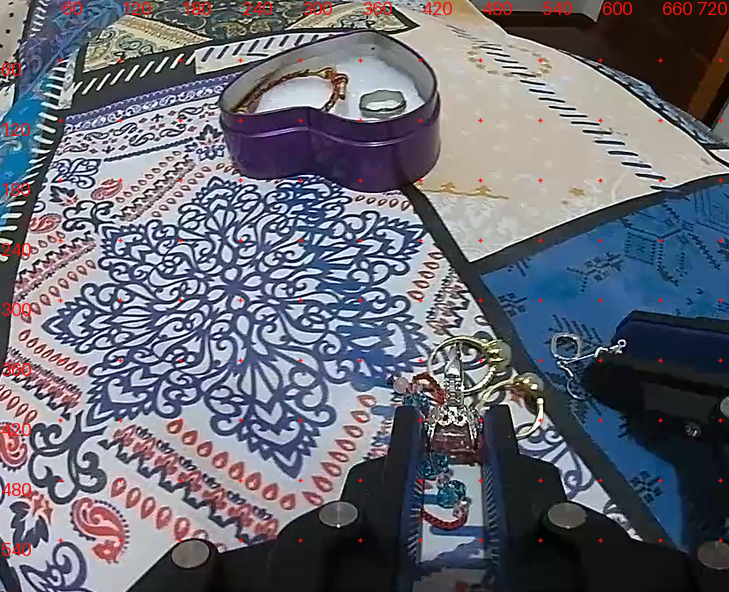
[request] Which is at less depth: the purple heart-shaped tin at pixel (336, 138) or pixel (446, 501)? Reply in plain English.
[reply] Pixel (446, 501) sits closer.
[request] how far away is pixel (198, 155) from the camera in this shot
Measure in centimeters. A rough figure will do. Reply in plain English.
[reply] The camera is 23 cm from pixel (198, 155).
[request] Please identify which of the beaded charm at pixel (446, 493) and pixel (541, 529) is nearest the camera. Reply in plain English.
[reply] Pixel (541, 529) is closer to the camera.
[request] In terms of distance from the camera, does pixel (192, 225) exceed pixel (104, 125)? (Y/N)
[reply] N
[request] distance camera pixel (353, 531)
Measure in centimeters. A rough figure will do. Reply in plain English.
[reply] It's about 8 cm away.
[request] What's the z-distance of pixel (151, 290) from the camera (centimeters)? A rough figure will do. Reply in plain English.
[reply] Approximately 17 cm.
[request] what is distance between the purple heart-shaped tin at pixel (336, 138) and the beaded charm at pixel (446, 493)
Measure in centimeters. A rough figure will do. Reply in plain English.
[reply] Somewhere around 14 cm.
